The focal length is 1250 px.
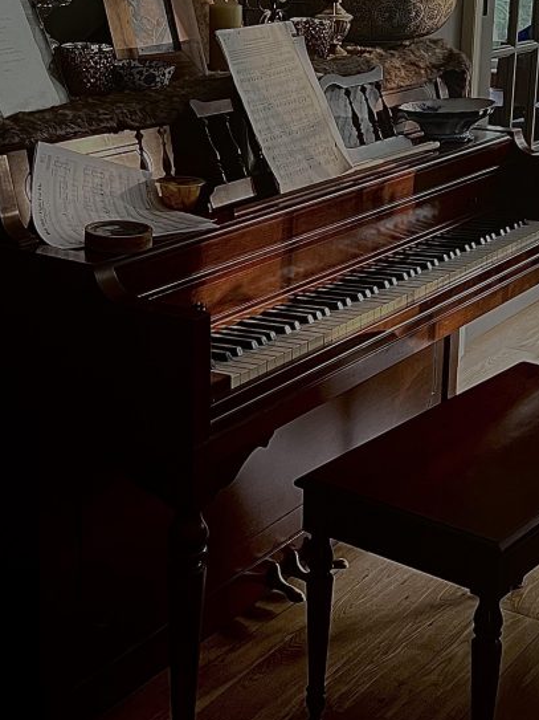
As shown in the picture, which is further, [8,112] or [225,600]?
[225,600]

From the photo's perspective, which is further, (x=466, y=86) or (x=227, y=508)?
(x=466, y=86)

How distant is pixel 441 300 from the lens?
2322 mm

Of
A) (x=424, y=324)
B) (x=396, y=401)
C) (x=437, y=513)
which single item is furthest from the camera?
(x=396, y=401)

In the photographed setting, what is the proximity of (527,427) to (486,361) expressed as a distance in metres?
1.78

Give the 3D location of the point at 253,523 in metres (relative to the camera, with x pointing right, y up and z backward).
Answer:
(-0.03, -0.32, -2.51)

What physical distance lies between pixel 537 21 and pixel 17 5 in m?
2.57

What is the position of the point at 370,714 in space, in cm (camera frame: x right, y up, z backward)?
(18, -62, -225)

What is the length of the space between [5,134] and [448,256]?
1001 mm

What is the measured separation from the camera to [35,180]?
191cm

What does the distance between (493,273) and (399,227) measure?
0.68 ft

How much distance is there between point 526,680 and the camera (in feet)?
7.70

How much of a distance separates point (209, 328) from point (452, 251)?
92 cm

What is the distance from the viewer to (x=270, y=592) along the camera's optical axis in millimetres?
2624

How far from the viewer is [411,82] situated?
9.35ft

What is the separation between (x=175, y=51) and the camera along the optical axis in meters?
2.43

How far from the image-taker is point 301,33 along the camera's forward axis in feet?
8.37

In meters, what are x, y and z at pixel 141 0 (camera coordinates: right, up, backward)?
(-0.25, 0.69, -2.37)

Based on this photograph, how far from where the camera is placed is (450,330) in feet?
7.85

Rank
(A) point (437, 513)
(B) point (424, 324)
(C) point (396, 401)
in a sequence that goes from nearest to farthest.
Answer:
1. (A) point (437, 513)
2. (B) point (424, 324)
3. (C) point (396, 401)

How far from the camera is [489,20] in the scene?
3.89 m

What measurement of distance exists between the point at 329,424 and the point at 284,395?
0.76 meters

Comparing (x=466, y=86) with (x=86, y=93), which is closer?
(x=86, y=93)
